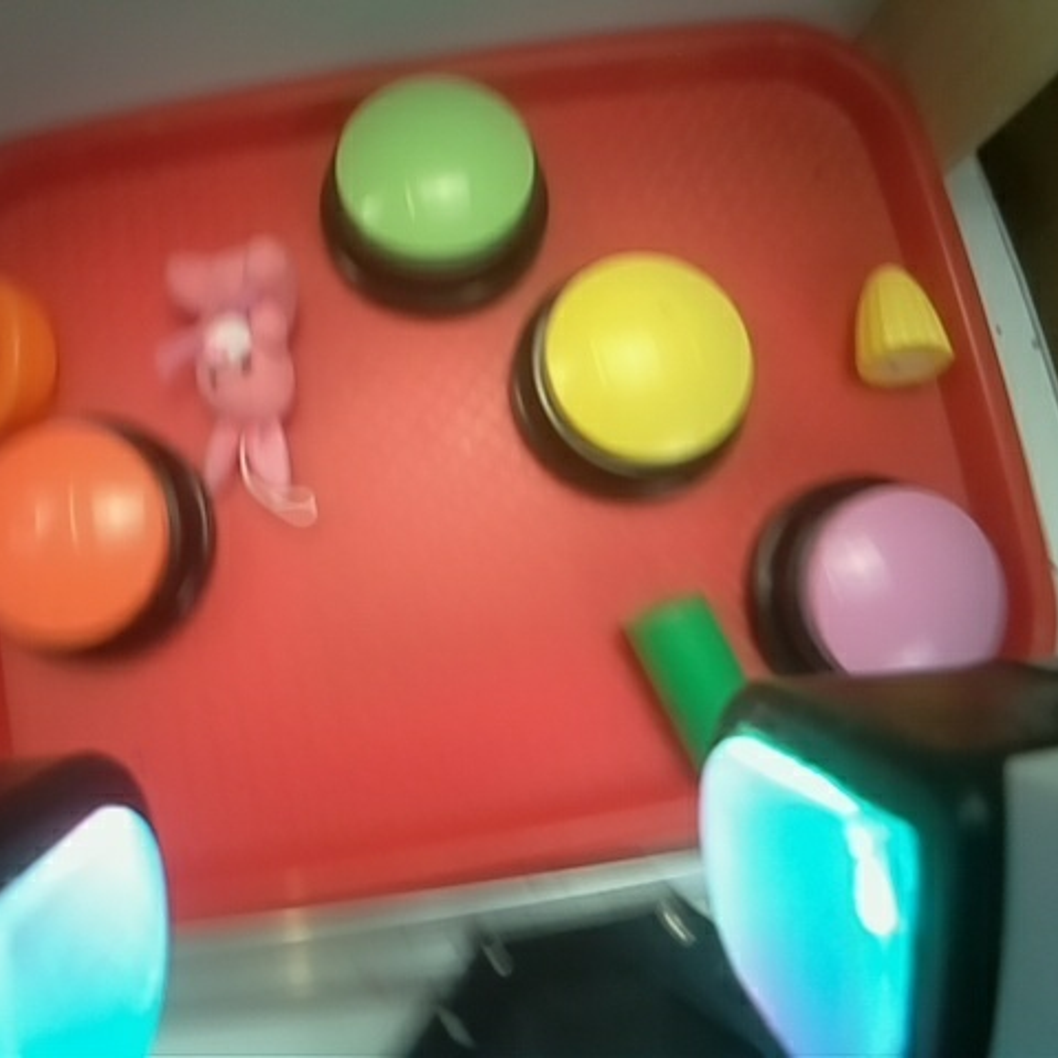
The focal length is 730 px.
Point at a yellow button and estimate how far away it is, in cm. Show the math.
Position in the image: (644, 353)
Opposite edges: (568, 282), (723, 438)
Apparent size = √((723 − 568)² + (438 − 282)²) = 220 px
Actual size ≈ 7.3 cm
Distance from the camera = focal length × actual size / apparent size = 730 × 7.3 / 220 = 24.2 cm
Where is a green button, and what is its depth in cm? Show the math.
Position in the image: (435, 166)
Opposite edges: (336, 171), (534, 171)
Apparent size = 534 − 336 = 198 px
Actual size ≈ 6.9 cm
Distance from the camera = focal length × actual size / apparent size = 730 × 6.9 / 198 = 25.4 cm
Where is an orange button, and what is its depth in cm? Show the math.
Position in the image: (67, 530)
Opposite edges: (67, 419), (67, 649)
Apparent size = 649 − 419 = 230 px
Actual size ≈ 7.8 cm
Distance from the camera = focal length × actual size / apparent size = 730 × 7.8 / 230 = 24.8 cm
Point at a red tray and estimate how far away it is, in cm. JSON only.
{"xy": [395, 704], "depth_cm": 26.2}
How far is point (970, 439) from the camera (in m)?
0.274
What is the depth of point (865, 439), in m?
0.278
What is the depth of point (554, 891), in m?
0.252
